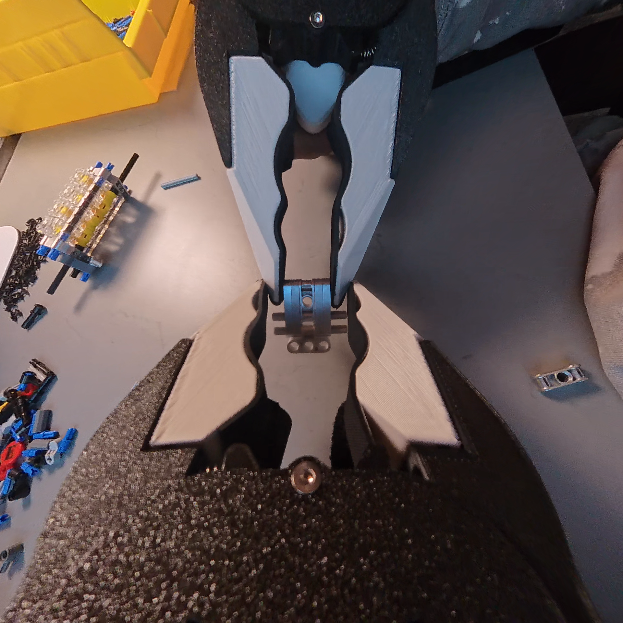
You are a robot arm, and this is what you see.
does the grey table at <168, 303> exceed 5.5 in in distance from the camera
Yes.
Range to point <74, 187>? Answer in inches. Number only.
8.6
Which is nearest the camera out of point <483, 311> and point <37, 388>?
point <483, 311>
